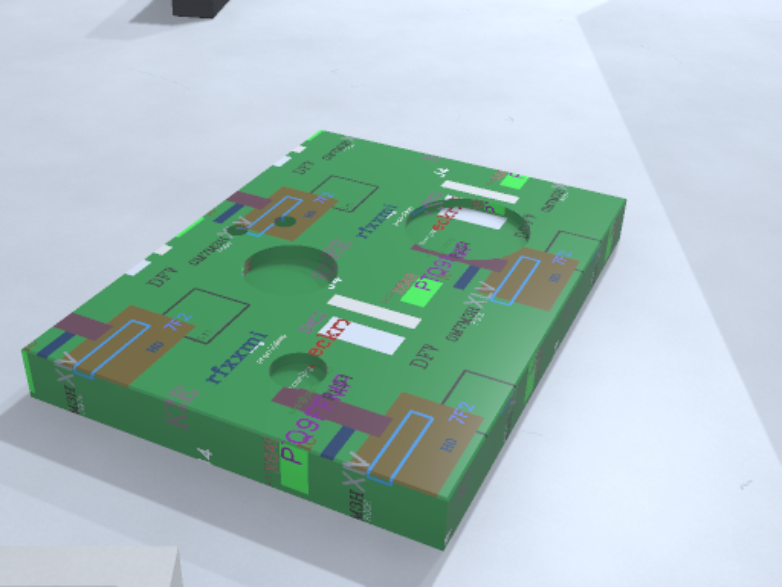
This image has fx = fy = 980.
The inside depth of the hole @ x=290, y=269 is 0.4 centimetres.
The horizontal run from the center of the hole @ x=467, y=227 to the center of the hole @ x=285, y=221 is 5.5 centimetres.
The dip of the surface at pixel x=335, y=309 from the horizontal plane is 0°.
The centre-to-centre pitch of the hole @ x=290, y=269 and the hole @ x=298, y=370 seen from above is 4.6 centimetres.
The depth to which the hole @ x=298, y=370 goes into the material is 0.3 centimetres.
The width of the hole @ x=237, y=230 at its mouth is 0.7 centimetres.
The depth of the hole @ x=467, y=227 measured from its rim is 0.3 centimetres.
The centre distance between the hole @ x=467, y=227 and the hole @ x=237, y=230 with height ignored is 6.8 centimetres.
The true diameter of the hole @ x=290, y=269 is 2.7 centimetres.
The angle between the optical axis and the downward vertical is 57°.
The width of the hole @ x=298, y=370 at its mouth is 1.4 centimetres.
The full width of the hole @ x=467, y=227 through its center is 3.8 centimetres.
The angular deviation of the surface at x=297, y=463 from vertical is 0°.
